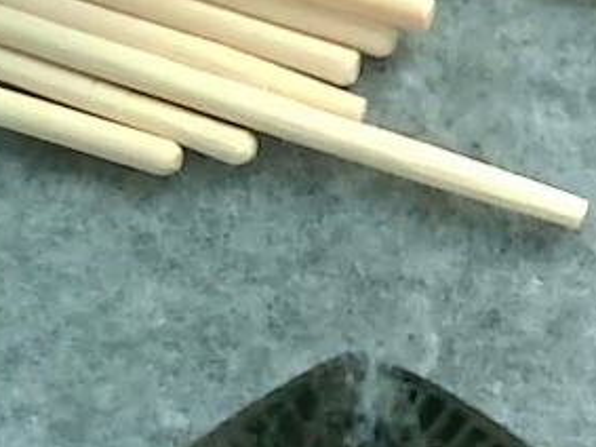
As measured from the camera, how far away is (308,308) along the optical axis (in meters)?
0.142

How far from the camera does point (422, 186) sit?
0.141 m

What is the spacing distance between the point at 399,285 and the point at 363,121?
0.026 metres

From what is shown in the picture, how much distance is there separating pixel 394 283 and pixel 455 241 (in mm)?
11

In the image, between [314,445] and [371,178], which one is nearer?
[314,445]

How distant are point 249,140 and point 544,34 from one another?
47 mm

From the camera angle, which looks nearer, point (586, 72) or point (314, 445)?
point (314, 445)

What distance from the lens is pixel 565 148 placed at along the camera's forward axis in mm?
137

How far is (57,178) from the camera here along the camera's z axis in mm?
152

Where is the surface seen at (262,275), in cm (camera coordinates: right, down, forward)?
(-0.5, 0.8, 14.4)

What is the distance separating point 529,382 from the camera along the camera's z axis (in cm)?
13.4

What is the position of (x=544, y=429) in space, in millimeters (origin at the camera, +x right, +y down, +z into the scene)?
(35, 29, 133)

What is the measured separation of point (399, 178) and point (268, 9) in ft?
0.107

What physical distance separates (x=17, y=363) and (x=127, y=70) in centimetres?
4.6

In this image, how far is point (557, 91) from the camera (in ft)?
0.455

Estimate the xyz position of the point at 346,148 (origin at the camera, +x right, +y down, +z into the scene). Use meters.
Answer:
(0.007, -0.011, 0.139)

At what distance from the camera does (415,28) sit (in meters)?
0.139

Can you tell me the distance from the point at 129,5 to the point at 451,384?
75mm

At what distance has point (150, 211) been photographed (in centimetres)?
14.9

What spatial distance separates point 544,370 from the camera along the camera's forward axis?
13.4 cm
